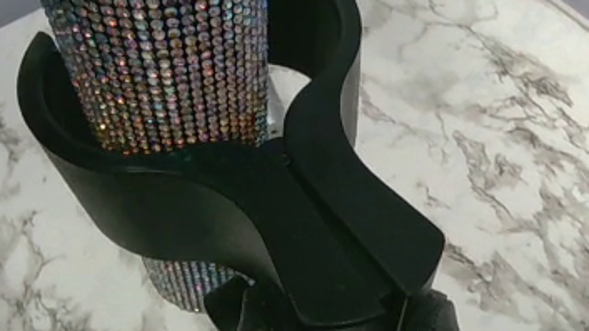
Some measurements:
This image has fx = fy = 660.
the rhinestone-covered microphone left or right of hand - left
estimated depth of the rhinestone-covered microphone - 10.7 centimetres
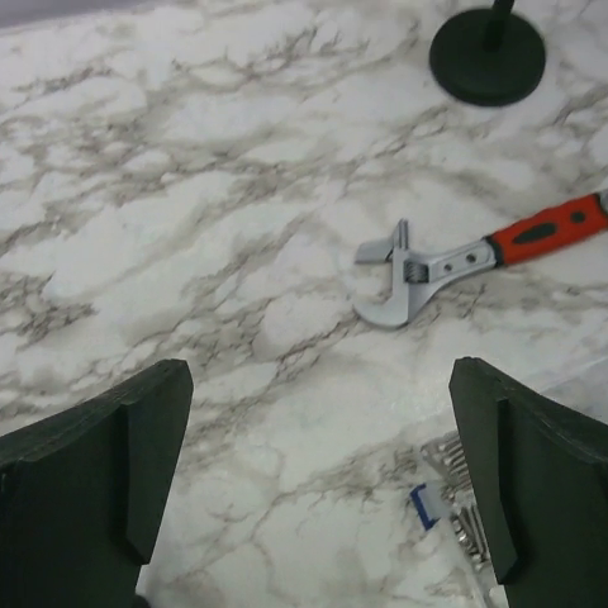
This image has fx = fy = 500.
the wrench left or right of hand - right
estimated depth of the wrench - 41.4 centimetres
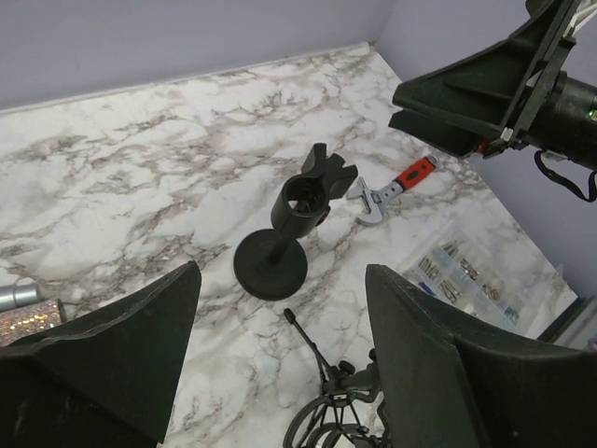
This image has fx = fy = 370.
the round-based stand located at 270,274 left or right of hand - left
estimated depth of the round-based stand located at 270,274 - 52.2 centimetres
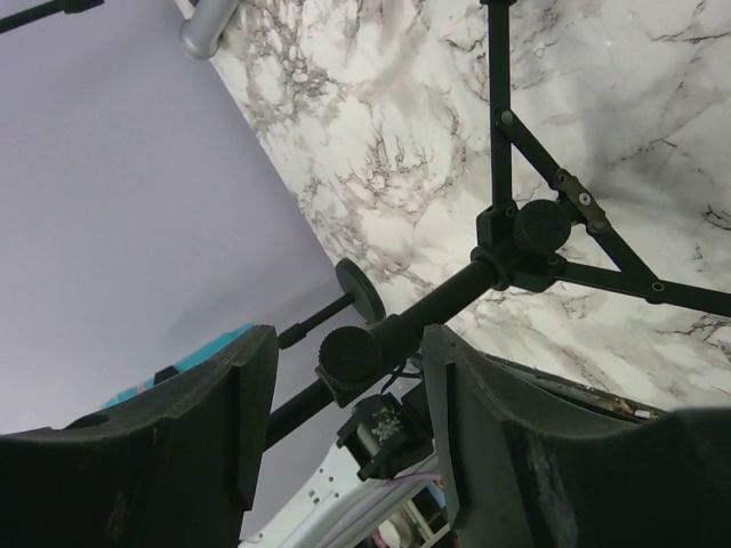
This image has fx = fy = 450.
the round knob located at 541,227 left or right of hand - right
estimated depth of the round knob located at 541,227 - 17.6 centimetres
